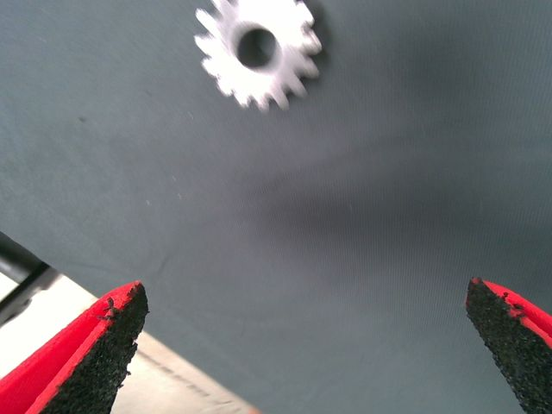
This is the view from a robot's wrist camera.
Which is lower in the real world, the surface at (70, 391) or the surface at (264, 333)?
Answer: the surface at (264, 333)
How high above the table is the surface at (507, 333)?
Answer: approximately 0.071 meters
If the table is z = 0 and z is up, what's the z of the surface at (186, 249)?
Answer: approximately 0.000 meters
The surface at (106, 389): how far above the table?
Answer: approximately 0.104 meters
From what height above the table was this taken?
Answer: approximately 0.129 meters
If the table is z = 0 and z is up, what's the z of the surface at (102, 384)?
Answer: approximately 0.104 meters
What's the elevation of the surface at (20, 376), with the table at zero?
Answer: approximately 0.111 meters
